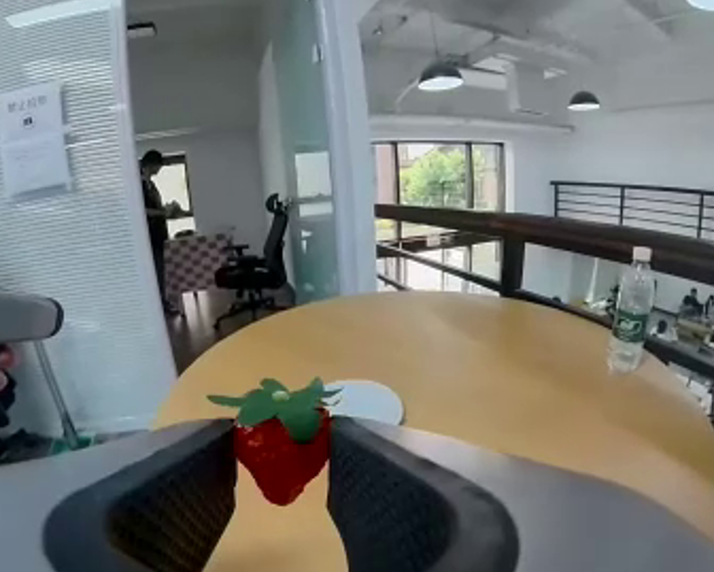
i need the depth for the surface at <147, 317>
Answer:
It's roughly 1.242 m from the lens.
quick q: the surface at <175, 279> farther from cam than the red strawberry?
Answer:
Yep
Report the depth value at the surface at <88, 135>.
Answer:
The depth is 0.934 m.
